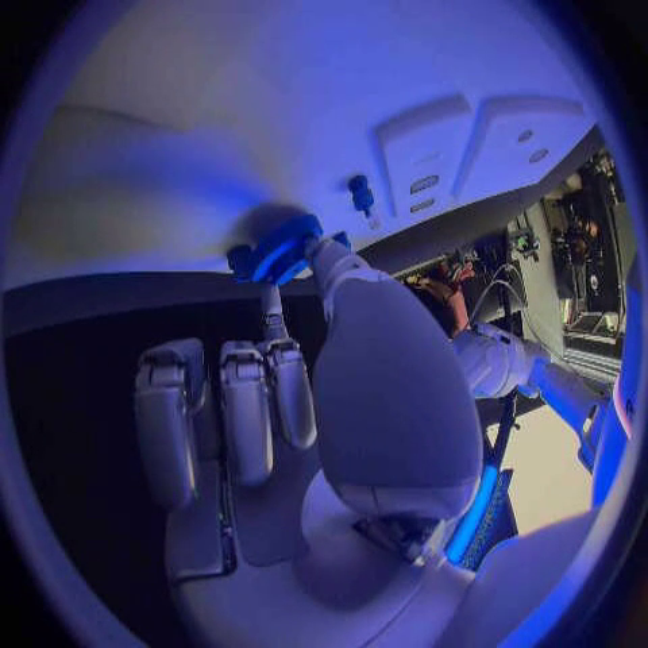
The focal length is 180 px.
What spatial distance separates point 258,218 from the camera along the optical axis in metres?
0.113

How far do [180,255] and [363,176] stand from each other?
0.458 feet

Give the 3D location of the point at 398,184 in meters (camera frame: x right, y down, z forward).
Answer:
(0.055, -0.077, 0.105)

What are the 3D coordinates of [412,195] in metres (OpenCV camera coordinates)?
(0.075, -0.083, 0.121)

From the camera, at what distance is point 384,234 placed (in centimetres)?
21.4

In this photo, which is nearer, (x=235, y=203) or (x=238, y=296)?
(x=235, y=203)

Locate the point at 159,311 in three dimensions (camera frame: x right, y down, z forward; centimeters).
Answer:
(-22.2, -1.4, 19.6)

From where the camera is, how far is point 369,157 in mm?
85

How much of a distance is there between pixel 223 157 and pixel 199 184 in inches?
0.70

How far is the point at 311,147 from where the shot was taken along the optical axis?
0.234 ft

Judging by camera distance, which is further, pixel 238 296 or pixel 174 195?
pixel 238 296

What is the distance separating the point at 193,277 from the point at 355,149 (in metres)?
0.171

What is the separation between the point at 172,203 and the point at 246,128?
50 millimetres

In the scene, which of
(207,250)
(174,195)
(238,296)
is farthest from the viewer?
(238,296)

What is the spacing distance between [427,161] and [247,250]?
0.141 m

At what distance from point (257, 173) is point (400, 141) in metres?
0.073

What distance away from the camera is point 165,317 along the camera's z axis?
20.6cm

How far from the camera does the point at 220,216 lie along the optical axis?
0.311 feet

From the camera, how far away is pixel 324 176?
0.094 metres

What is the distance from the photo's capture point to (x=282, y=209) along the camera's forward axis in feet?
0.373

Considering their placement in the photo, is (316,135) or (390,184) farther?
(390,184)

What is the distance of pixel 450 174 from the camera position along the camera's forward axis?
9.9cm

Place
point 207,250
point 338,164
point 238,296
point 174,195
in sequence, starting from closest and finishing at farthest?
point 174,195
point 338,164
point 207,250
point 238,296
